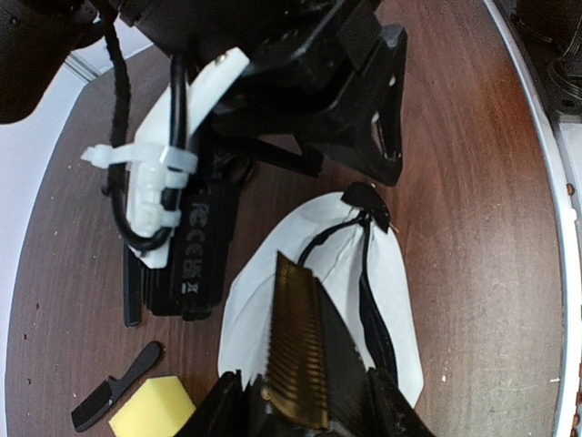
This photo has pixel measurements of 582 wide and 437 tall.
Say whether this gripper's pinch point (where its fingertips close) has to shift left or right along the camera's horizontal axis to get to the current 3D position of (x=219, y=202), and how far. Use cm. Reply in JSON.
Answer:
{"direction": "left", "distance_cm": 2.7}

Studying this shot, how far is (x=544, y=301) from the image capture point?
13.2cm

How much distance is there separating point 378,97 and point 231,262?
0.155 m

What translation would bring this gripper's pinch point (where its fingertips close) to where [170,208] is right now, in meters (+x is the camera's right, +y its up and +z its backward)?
(-0.040, 0.059, 0.006)

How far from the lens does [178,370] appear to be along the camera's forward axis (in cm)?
20.2

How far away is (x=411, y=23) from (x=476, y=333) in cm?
26.1

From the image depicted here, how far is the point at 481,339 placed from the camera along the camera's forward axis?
14.1 centimetres

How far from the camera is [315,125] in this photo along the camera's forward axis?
0.093 meters

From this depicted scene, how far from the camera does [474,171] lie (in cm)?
17.1

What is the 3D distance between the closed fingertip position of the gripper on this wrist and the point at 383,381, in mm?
31

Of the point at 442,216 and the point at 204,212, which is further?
the point at 442,216

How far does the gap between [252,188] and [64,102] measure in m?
0.583

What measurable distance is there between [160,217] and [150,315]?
0.594 ft

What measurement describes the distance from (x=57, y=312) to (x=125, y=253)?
0.525 ft

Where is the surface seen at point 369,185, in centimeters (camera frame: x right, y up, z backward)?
(4.6, 2.8, -19.4)

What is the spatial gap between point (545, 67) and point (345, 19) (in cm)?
20.1

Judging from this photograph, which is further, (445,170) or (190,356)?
(190,356)

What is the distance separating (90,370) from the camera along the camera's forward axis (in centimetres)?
23.9

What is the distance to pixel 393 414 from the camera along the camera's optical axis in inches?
2.38

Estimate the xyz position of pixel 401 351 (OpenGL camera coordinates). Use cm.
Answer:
(5.4, -6.6, -14.7)

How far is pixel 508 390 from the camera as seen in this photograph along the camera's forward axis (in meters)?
0.125

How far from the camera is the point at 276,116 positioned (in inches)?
3.81

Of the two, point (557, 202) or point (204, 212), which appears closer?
point (204, 212)

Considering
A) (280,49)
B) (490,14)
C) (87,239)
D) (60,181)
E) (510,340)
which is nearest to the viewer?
(280,49)

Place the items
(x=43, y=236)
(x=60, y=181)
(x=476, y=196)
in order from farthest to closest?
1. (x=60, y=181)
2. (x=43, y=236)
3. (x=476, y=196)

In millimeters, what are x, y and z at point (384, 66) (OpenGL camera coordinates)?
(30, 58, -96)

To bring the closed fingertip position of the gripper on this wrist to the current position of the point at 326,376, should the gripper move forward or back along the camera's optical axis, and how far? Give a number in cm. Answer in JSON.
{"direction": "back", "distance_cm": 2.6}
